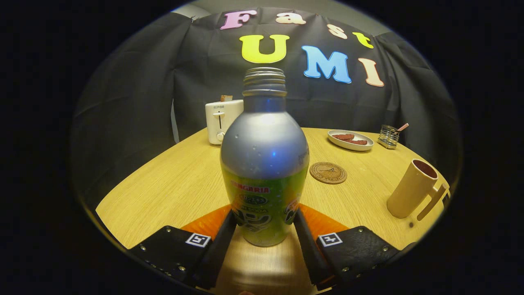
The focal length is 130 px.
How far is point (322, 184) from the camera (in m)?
0.25
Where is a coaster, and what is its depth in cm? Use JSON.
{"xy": [328, 172], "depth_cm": 28.4}
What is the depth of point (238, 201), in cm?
9.1
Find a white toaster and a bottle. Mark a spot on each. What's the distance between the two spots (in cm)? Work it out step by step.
White toaster: pixel (222, 111), depth ~ 36.8 cm
Bottle: pixel (264, 150), depth ~ 7.2 cm
Offset in the image plane ~ 19.0 cm
Depth offset = 36.8 - 7.2 = 29.6 cm
Straight-line distance = sqrt(offset in the image plane**2 + depth offset**2) = sqrt(19.0**2 + 29.6**2) = 35.2 cm
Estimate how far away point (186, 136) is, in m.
0.77
